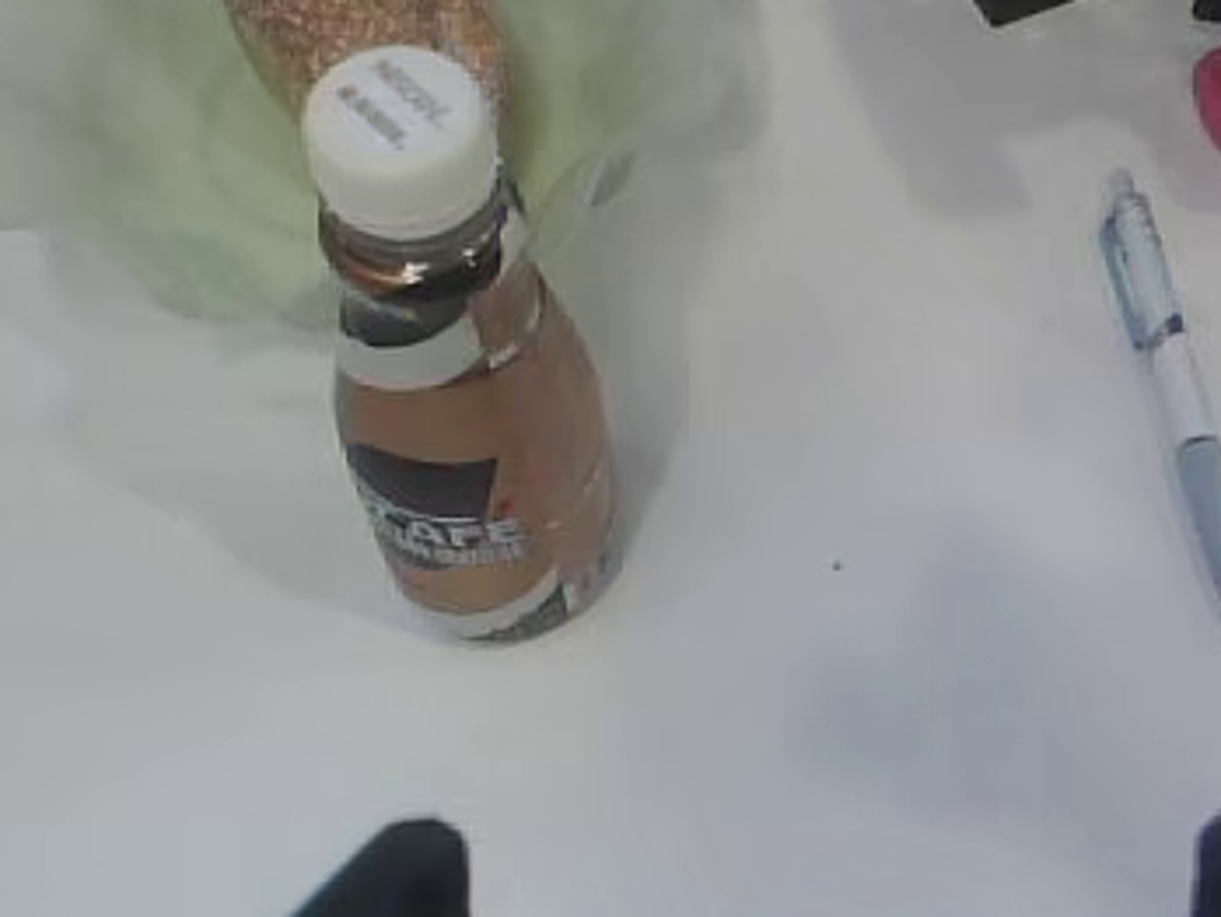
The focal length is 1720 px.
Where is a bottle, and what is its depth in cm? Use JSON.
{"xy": [470, 421], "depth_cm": 34.6}
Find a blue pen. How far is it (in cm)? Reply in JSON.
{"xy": [1131, 253], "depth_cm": 48.1}
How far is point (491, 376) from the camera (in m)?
0.340
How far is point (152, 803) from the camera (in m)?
0.404
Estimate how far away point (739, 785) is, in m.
0.410
